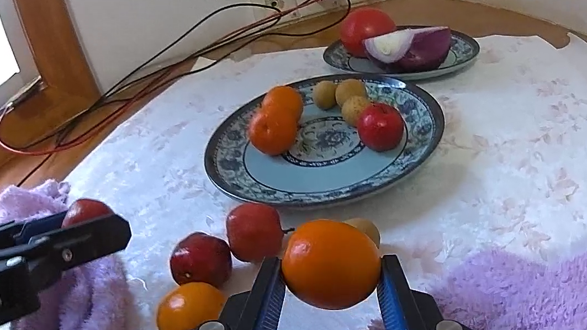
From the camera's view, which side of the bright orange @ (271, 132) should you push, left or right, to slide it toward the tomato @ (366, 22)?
left
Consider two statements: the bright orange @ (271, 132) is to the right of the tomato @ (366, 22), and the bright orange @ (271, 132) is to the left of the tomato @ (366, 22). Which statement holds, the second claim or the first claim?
the second claim
